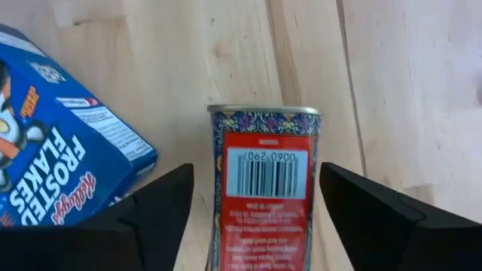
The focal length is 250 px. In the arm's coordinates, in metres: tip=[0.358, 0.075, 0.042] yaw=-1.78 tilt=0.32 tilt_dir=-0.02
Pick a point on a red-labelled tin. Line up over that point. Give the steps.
Red-labelled tin: at (263, 181)
Spot straight below the gripper: (263, 175)
Error right in the picture ~ 0.000 m
Error up in the picture ~ 0.002 m
Picture right, in the arm's axes = (cos(yaw), sin(yaw)) = (cos(-1.78), sin(-1.78)) = (-0.208, -0.978)
Picture up, in the arm's axes = (-sin(yaw), cos(yaw)) = (0.978, -0.208)
Move = error right * picture right + error up * picture up = 0.000 * (-0.208, -0.978) + 0.002 * (0.978, -0.208) = (0.002, 0.000) m
Target = tip + move = (0.358, 0.075) + (0.002, 0.000) = (0.360, 0.075) m
Distance to move = sqrt(0.002**2 + 0.000**2) = 0.002 m
Lined up already (within 0.02 m)? 0.002 < 0.02, so yes
